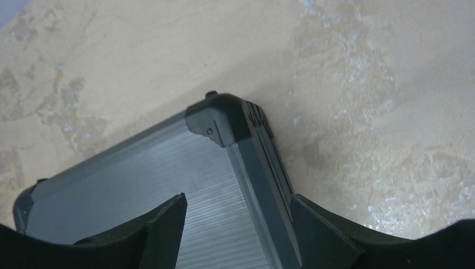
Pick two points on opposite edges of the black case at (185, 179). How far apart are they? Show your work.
True size ≈ 28.7 cm
Edge pixels: (47, 179), (288, 180)
Size in pixels = √((288 - 47)² + (180 - 179)²) = 241 px
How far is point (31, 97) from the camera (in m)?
0.44
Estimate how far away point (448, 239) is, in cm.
4.0
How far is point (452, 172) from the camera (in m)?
0.24
